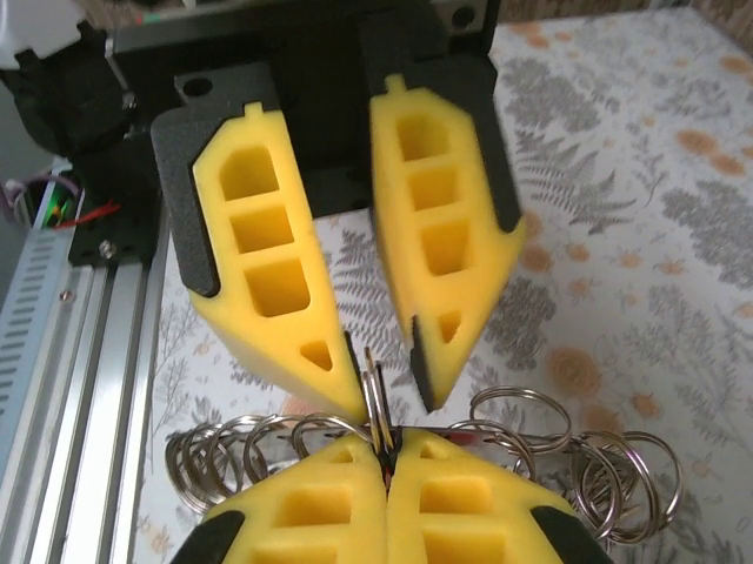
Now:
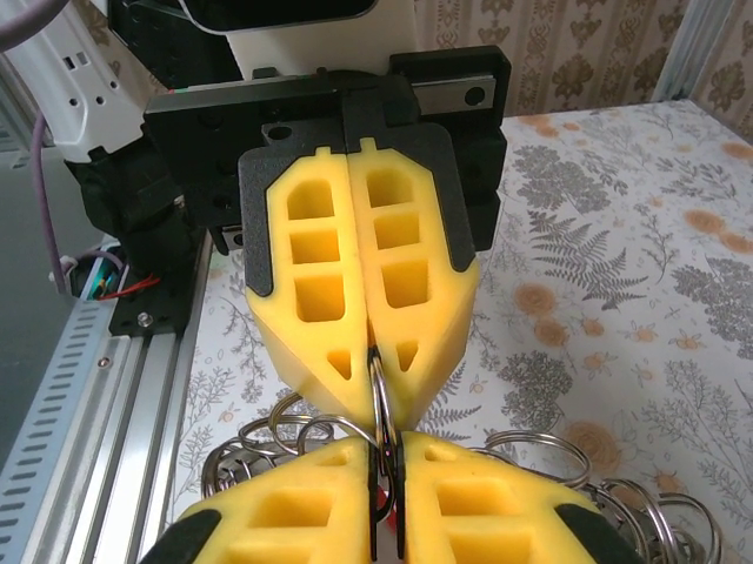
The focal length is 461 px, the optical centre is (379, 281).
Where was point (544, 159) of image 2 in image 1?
[533, 73]
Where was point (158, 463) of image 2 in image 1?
[133, 397]
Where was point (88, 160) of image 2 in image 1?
[17, 66]
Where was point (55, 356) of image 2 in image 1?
[12, 290]
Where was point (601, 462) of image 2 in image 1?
[582, 386]
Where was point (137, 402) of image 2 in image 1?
[106, 336]
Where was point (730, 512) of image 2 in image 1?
[700, 430]
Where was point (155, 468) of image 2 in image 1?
[131, 401]
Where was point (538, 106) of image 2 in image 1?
[528, 13]
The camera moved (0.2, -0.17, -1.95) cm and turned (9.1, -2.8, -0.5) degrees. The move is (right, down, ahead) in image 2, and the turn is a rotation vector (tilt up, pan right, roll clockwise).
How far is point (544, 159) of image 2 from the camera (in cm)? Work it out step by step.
Match in image 1: (533, 73)
Lens distortion: small
With the camera's turn undone = (533, 73) rotated by (-9.1, 2.8, 0.5) degrees = (551, 155)
Parallax in x = 551 - 544 = 7 px, too small to triangulate
Depth ≈ 60.8 cm
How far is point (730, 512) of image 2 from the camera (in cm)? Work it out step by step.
Match in image 1: (700, 430)
Lens distortion: small
With the camera's turn undone = (700, 430) rotated by (-9.1, 2.8, 0.5) degrees = (757, 527)
Parallax in x = 757 - 730 = 27 px
Pixels from centre = 757 - 379 = 378 px
Depth = (focal length * move right - pixels from centre * move ahead) / parallax = (461 * 0.2 - 378 * (-1.95)) / 27 = (92.2 - (-737.1)) / 27 = 829.3 / 27 = 30.7 cm
